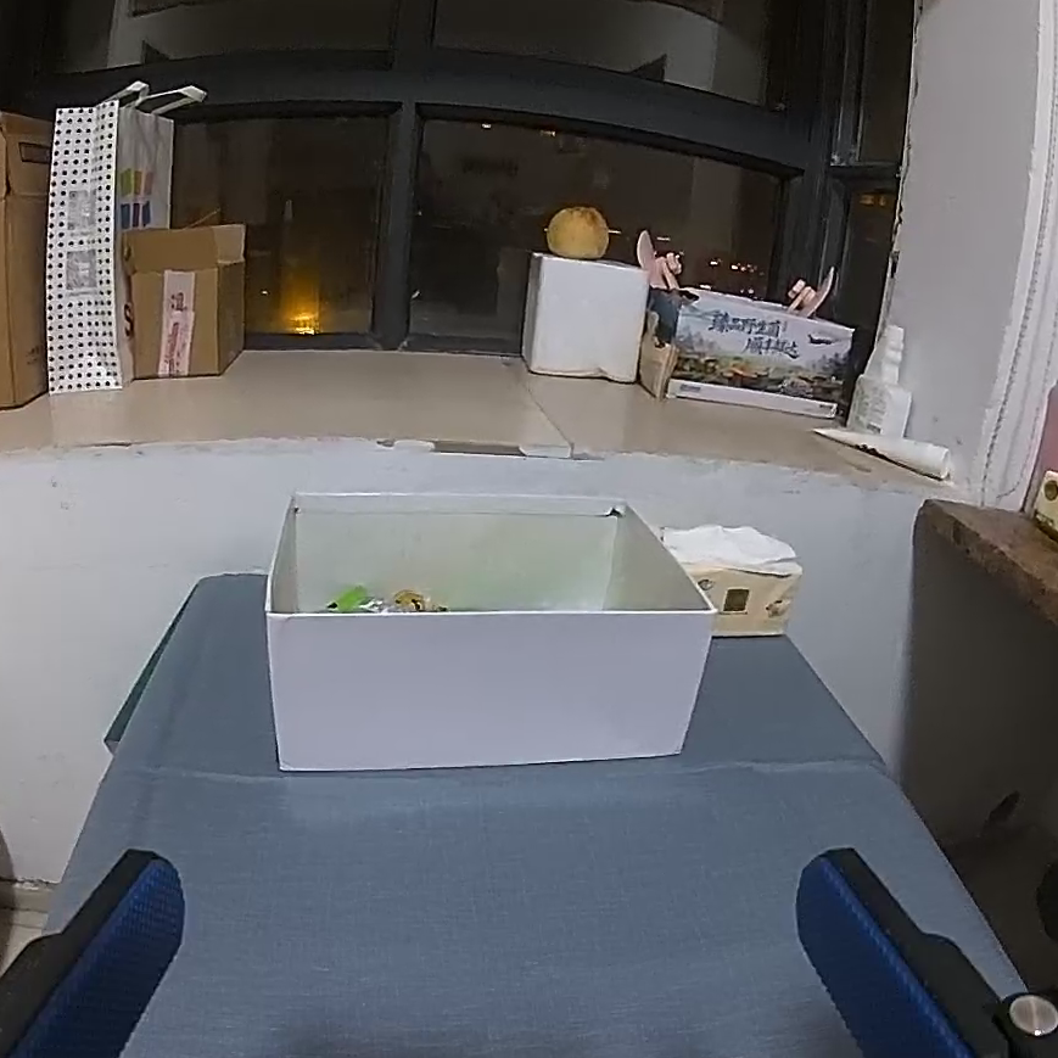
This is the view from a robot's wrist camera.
The white box at x=572, y=638 less wide than 0.6 meters? Reply YES or NO. -> YES
Guess how far the white box at x=572, y=638 is from the lens. (in metres) Reply in plain English. -> From where the picture was taken, the white box at x=572, y=638 is about 0.461 meters away.
